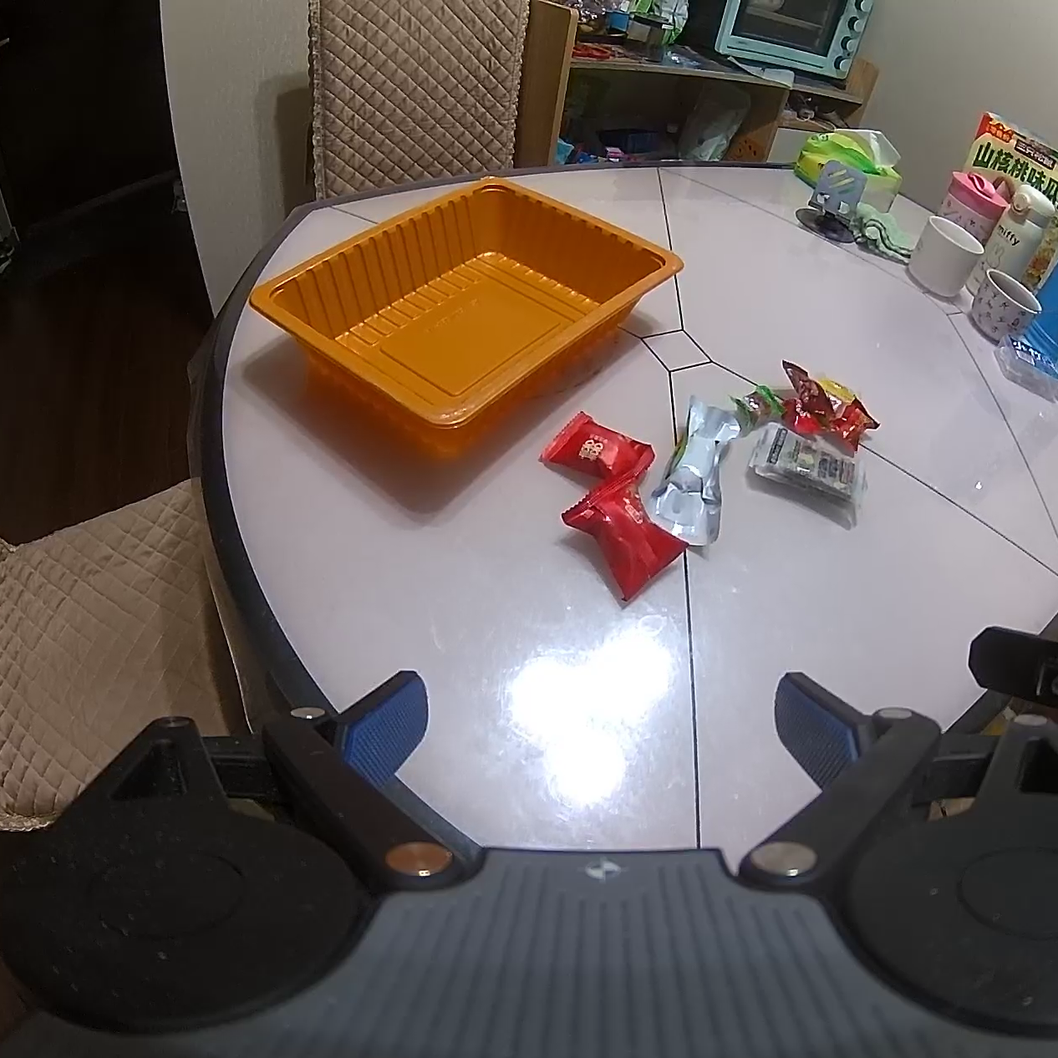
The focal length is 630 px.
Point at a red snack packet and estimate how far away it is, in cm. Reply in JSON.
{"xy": [638, 548], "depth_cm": 35.9}
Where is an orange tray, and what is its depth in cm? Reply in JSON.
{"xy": [471, 296], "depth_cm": 50.6}
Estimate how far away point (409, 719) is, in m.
0.122
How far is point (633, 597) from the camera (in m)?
0.370
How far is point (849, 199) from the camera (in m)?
0.683
